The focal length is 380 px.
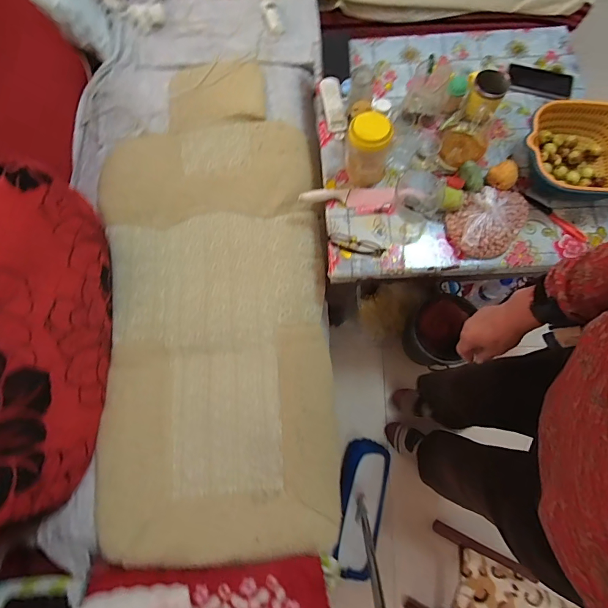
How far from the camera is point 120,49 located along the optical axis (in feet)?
3.89

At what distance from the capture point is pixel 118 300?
920 mm

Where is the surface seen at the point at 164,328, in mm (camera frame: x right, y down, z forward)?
(-332, 57, 899)

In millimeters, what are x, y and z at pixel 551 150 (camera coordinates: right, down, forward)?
(589, -365, 904)

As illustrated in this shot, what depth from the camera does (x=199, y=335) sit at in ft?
2.95

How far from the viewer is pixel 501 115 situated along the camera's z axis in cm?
98.4

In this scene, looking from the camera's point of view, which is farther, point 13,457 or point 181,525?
point 181,525

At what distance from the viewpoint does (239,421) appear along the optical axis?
2.862 ft

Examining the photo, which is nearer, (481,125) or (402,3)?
(481,125)

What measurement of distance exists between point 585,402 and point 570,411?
0.02 m

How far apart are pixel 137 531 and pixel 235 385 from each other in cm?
34.4

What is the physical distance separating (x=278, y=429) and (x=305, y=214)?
54.0cm

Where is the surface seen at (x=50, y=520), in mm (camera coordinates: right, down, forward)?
(-571, 487, 854)

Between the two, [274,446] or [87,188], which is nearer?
[274,446]

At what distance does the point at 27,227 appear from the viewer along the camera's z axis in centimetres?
73.9

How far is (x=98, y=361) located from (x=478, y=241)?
893 mm

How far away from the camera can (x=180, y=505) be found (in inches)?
31.39

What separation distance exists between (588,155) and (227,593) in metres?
1.25

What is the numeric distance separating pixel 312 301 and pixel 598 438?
2.304 feet

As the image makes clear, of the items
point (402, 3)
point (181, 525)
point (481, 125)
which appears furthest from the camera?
point (402, 3)

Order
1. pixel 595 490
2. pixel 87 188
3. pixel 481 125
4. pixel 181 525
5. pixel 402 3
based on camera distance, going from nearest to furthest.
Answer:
pixel 595 490
pixel 181 525
pixel 481 125
pixel 87 188
pixel 402 3

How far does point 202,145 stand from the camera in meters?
1.03

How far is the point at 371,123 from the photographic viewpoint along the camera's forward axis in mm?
796
